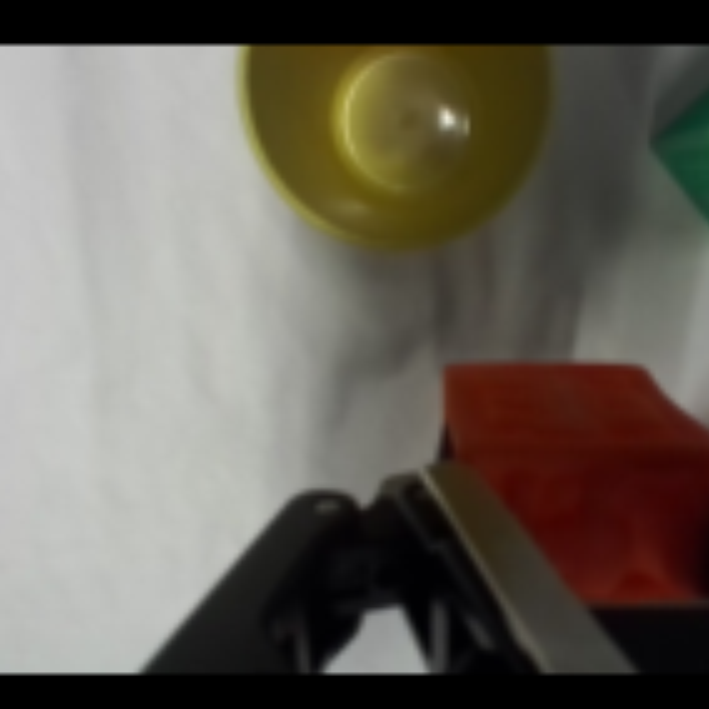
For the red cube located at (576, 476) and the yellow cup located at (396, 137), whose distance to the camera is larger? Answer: Farther: the yellow cup
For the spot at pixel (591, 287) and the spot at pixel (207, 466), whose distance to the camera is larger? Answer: Farther: the spot at pixel (207, 466)
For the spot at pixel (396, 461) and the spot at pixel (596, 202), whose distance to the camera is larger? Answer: Farther: the spot at pixel (396, 461)
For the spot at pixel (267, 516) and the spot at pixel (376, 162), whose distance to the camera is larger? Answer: Farther: the spot at pixel (267, 516)
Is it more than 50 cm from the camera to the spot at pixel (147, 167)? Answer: no
